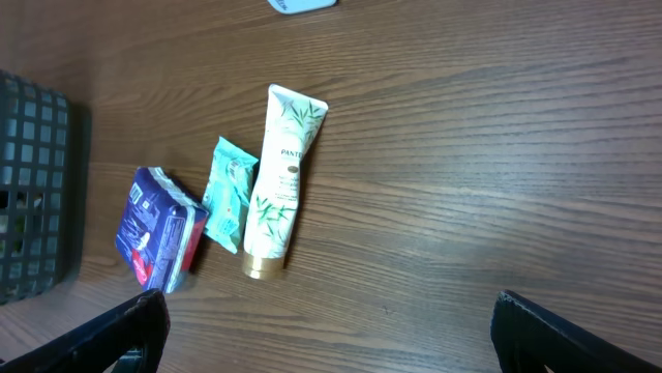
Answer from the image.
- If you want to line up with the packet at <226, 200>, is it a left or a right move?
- Left
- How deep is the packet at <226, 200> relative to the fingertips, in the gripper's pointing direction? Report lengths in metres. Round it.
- 0.31 metres
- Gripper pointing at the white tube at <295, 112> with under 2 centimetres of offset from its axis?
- No
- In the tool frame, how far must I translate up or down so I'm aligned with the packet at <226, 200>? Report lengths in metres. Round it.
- Down by 0.12 metres
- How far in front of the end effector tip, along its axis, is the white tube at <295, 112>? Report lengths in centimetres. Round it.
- 29 centimetres
